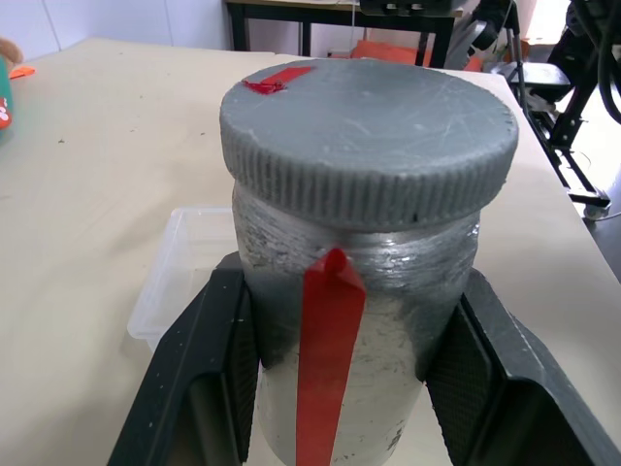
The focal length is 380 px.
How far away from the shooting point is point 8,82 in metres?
0.355

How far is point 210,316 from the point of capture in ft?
0.218

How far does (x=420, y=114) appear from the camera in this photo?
0.062 m

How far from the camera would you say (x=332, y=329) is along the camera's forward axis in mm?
62

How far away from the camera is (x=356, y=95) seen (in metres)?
0.067

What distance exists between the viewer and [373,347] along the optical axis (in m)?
0.064

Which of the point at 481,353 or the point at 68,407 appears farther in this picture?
the point at 68,407

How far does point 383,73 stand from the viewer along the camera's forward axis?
76mm

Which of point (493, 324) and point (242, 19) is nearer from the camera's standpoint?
point (493, 324)

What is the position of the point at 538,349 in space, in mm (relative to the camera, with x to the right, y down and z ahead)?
(37, 19, 62)

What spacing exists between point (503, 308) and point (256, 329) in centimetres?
4.6

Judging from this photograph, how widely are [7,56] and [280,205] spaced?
58.6cm

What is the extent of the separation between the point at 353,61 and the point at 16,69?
0.701 meters

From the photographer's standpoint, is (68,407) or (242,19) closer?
(68,407)

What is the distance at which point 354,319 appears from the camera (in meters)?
0.061

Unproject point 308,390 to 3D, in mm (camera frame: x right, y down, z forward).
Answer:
(0, 29, 71)

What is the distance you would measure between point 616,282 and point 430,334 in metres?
0.282

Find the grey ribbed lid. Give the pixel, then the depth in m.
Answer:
(368,125), 0.059 m
